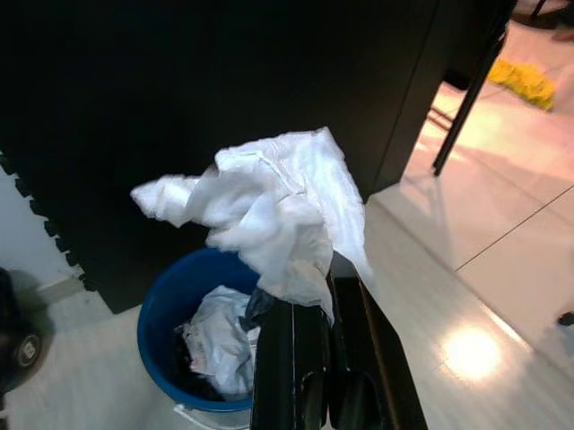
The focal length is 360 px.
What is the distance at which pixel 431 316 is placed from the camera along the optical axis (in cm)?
93.0

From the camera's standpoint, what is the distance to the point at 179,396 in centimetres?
50.3

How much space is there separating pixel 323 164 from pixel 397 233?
1039 millimetres

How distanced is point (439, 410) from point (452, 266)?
0.403 m

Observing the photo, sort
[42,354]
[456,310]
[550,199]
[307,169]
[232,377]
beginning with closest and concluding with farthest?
[307,169], [232,377], [42,354], [456,310], [550,199]

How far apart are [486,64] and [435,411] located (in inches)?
34.07

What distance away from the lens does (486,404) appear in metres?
0.805

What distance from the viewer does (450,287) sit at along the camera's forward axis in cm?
99.7

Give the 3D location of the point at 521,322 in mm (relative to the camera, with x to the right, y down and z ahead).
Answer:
(604, 291, 945)

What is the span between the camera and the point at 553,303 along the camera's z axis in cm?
99.5

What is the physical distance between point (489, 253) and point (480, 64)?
538 millimetres

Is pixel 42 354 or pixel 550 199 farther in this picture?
pixel 550 199

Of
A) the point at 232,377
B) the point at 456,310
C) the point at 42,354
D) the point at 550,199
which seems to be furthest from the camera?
the point at 550,199

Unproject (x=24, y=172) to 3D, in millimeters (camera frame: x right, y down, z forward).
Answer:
(-369, -54, 509)

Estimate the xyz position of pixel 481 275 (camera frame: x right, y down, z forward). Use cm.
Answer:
(54.6, 18.3, 103.3)

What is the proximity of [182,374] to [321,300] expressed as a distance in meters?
0.679

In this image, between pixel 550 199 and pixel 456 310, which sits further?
pixel 550 199

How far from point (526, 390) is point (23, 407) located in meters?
1.077

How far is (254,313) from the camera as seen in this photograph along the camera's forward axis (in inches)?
27.72

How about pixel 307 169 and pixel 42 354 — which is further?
pixel 42 354

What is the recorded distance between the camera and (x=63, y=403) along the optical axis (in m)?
0.737

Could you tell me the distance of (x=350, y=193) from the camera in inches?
4.83

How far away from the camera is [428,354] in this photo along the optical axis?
0.863 m
